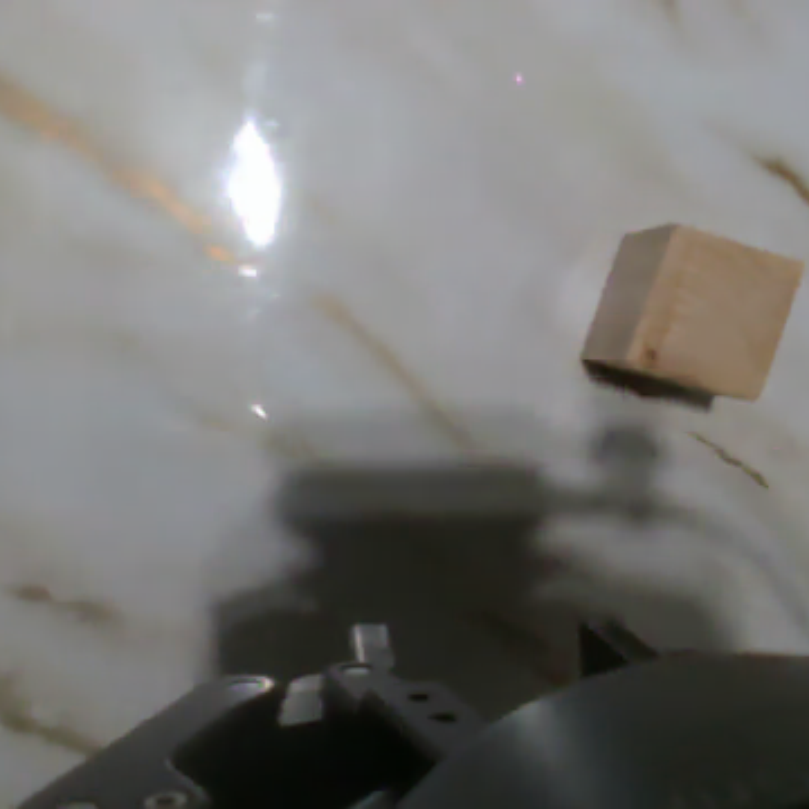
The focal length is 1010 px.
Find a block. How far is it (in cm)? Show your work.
Position in the image: (697, 295)
Opposite edges: (608, 285), (778, 338)
Size in pixels = √((778 - 608)² + (338 - 285)²) = 178 px
Actual size ≈ 6.1 cm
Depth = focal length · actual size / size in pixels = 1010 · 6.1 / 178 = 34.6 cm
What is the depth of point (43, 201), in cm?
37.7
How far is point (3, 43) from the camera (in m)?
0.37
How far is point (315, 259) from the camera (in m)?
0.38
